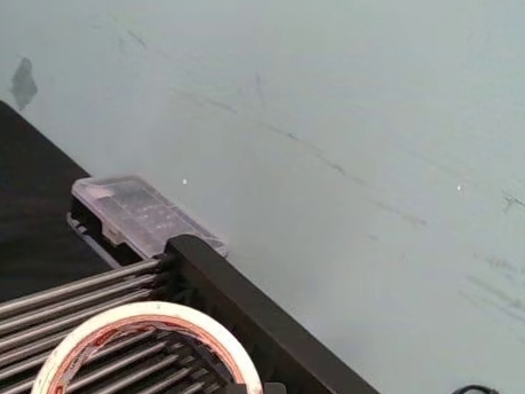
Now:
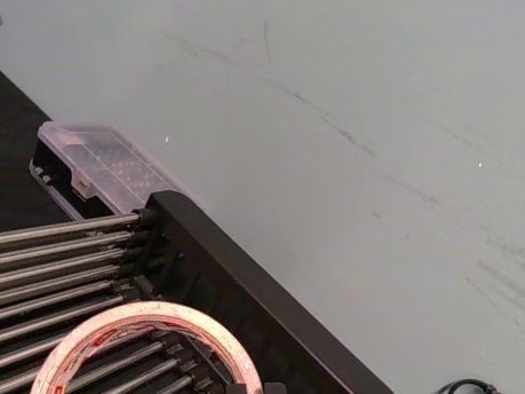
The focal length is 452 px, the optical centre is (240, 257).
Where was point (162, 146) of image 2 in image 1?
[181, 188]
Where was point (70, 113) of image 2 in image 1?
[100, 164]
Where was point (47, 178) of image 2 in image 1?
[83, 228]
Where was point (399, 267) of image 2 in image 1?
[399, 285]
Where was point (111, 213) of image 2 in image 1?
[137, 258]
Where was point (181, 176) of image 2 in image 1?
[199, 214]
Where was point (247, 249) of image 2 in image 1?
[263, 276]
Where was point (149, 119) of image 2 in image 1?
[167, 165]
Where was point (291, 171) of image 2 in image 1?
[294, 203]
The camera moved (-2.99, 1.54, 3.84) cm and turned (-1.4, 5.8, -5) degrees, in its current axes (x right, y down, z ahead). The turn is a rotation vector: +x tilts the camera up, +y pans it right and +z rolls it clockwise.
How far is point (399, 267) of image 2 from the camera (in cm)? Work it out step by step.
Match in image 1: (399, 285)
Lens distortion: small
Corrected for the turn = (399, 285) rotated by (1.4, -5.8, 5) degrees = (347, 285)
Shift in x = 347 - 399 = -52 px
Pixels from centre = 347 - 240 = 107 px
Depth = (focal length * move right - pixels from centre * move ahead) / shift = (452 * (-2.99) - 107 * 3.84) / (-52) = (-1351.48 - 410.88) / (-52) = -1762.36 / (-52) = 33.9 cm
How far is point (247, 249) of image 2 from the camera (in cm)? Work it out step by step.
Match in image 1: (263, 276)
Lens distortion: small
Corrected for the turn = (263, 276) rotated by (1.4, -5.8, 5) degrees = (216, 265)
Shift in x = 216 - 247 = -31 px
Pixels from centre = 216 - 240 = -24 px
Depth = (focal length * move right - pixels from centre * move ahead) / shift = (452 * (-2.99) - (-24) * 3.84) / (-31) = (-1351.48 - (-92.16)) / (-31) = -1259.32 / (-31) = 40.6 cm
